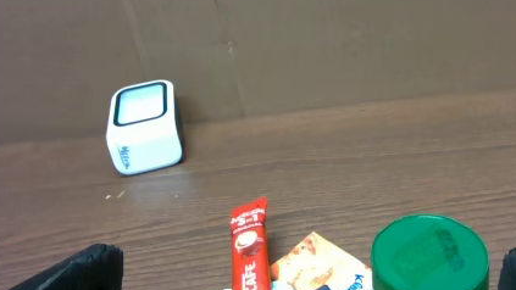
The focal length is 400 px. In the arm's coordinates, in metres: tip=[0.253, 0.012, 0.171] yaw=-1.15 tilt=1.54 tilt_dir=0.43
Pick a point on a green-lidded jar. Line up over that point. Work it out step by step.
Green-lidded jar: at (430, 269)
Spot straight below the gripper: below the picture
Error right in the picture ≈ 0.047 m
Error up in the picture ≈ 0.084 m
Picture right, in the arm's axes = (cos(yaw), sin(yaw)) = (cos(-1.15), sin(-1.15)) = (0.408, -0.913)
Picture up, in the arm's axes = (-sin(yaw), cos(yaw)) = (0.913, 0.408)
Move = error right × picture right + error up × picture up = 0.047 × (0.408, -0.913) + 0.084 × (0.913, 0.408) = (0.096, -0.009) m
New position = tip + move = (0.253, 0.012) + (0.096, -0.009) = (0.349, 0.003) m
Length of the move = √(0.096² + (-0.009)²) = 0.096 m
Already lined up (within 0.02 m)? 0.096 ≥ 0.02, so no
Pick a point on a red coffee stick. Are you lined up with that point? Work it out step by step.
Red coffee stick: at (249, 269)
Spot straight below the gripper: below the picture
Error right in the picture ≈ -0.067 m
Error up in the picture ≈ 0.134 m
Picture right, in the arm's axes = (cos(yaw), sin(yaw)) = (cos(-1.15), sin(-1.15)) = (0.408, -0.913)
Picture up, in the arm's axes = (-sin(yaw), cos(yaw)) = (0.913, 0.408)
Move = error right × picture right + error up × picture up = -0.067 × (0.408, -0.913) + 0.134 × (0.913, 0.408) = (0.095, 0.116) m
New position = tip + move = (0.253, 0.012) + (0.095, 0.116) = (0.348, 0.128) m
Length of the move = √(0.095² + 0.116²) = 0.150 m
Lined up (within 0.02 m)? 0.150 ≥ 0.02, so no
